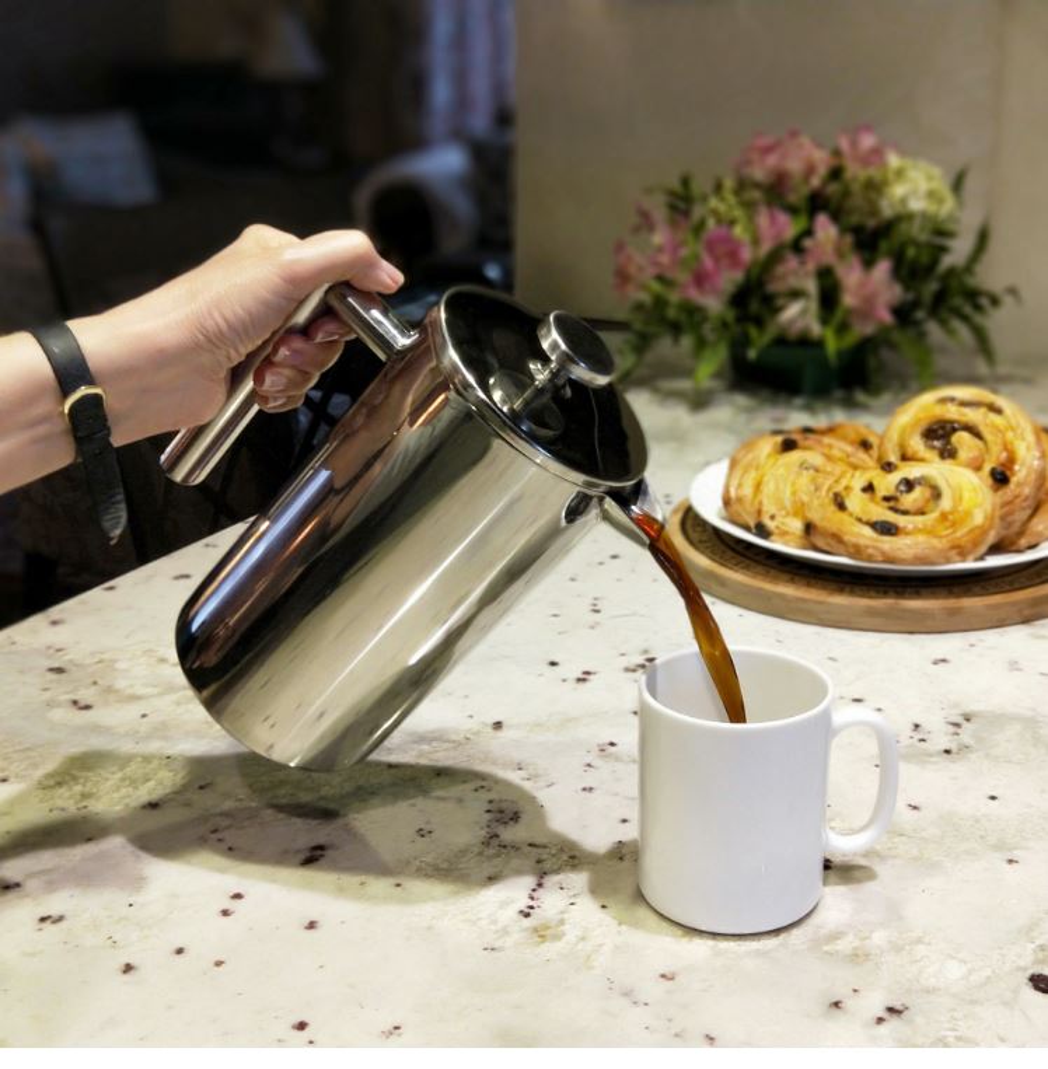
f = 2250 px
Lengthwise, the pastry located at (904, 514) comes in at around 0.1 m.
The true length of the french press lid located at (541, 387), not its pixel size, is 0.1 m.
The french press lid located at (541, 387) appears at a camera distance of 0.9 m.
A grasp on the white ceramic mug located at (744, 790) requires a jaw opening of about 0.1 m.
